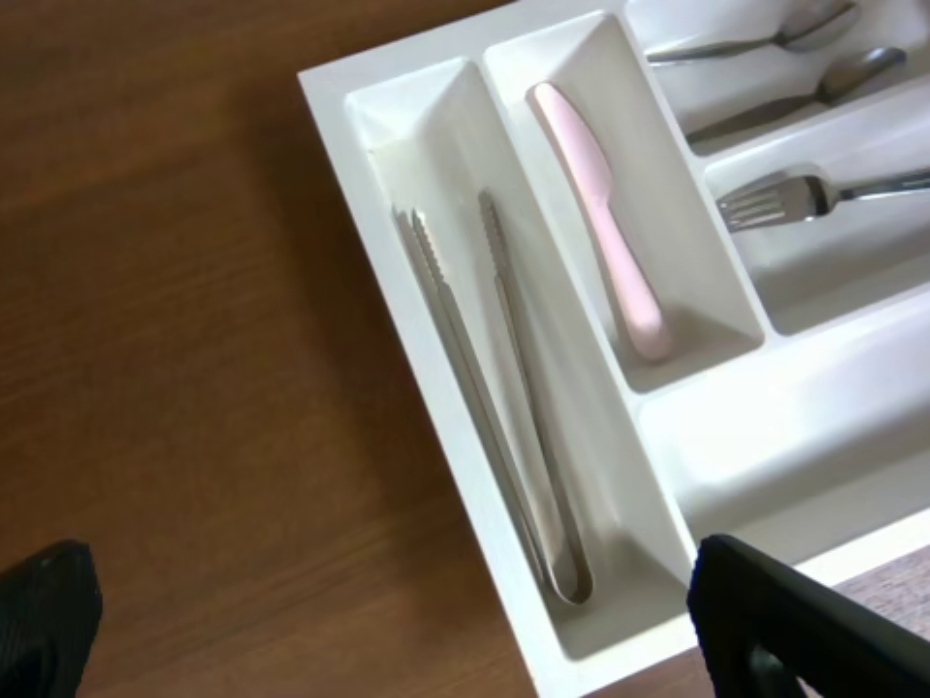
the fork at (774, 202) side relative to gripper (left/right): right
the pink knife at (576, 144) lateral offset from jaws: right by 0.105 m
gripper translation to the spoon at (855, 68): right by 0.277 m / up by 0.059 m / forward by 0.345 m
TCP advance needed to reach the pink knife: 0.316 m
the thin metal utensil at (446, 297) lateral position vs fingertips: right by 0.027 m
